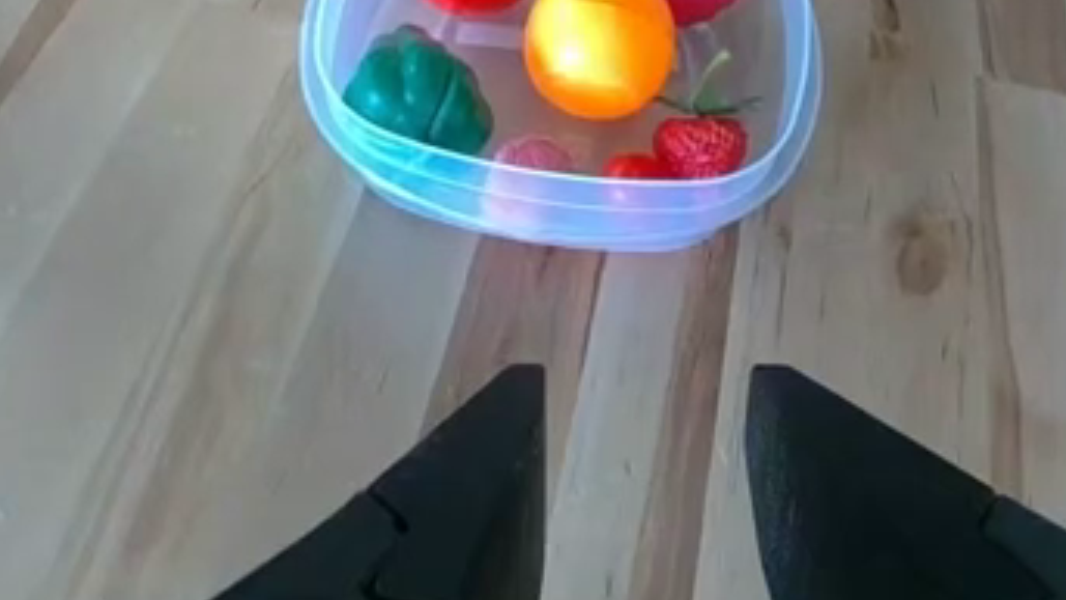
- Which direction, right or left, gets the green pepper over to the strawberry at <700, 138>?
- right
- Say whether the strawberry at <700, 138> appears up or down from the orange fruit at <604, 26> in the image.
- down
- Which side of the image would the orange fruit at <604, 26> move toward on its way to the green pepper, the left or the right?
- left
